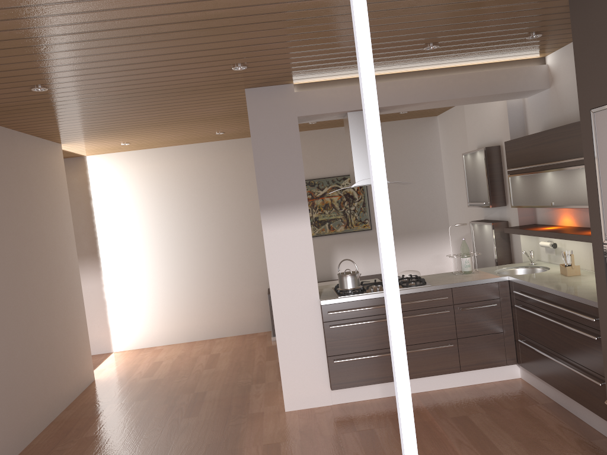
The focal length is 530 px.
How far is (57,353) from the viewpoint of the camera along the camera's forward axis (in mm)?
5138

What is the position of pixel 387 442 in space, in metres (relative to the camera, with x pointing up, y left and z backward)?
(-1.49, -0.59, -3.65)

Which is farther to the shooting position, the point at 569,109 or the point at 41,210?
the point at 41,210

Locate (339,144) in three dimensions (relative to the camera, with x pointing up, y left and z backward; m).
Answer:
(1.15, -0.51, -7.29)

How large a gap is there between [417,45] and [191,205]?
14.3ft

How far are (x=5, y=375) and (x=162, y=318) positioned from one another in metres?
3.12

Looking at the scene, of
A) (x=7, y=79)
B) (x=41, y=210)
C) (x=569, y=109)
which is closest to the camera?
(x=7, y=79)

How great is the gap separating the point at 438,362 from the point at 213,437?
1926 millimetres

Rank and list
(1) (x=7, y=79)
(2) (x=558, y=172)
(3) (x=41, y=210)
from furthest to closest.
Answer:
(3) (x=41, y=210), (2) (x=558, y=172), (1) (x=7, y=79)

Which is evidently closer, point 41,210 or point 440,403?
point 440,403

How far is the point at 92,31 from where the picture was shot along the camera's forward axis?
2.63 metres

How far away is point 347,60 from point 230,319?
450 centimetres

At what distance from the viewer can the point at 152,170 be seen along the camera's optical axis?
7.15m

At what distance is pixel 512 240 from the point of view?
5.16m

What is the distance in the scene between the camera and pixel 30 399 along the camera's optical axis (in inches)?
177

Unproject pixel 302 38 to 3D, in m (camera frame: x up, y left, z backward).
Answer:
(1.13, 0.01, -3.15)

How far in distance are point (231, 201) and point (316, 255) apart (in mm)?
1397

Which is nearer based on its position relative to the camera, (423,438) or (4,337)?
(423,438)

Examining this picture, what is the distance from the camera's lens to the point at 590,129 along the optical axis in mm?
2987

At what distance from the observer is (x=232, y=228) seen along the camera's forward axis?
7246 mm

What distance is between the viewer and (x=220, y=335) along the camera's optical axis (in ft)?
23.9

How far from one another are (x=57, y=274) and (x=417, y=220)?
15.1 feet

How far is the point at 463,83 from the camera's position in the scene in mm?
4388
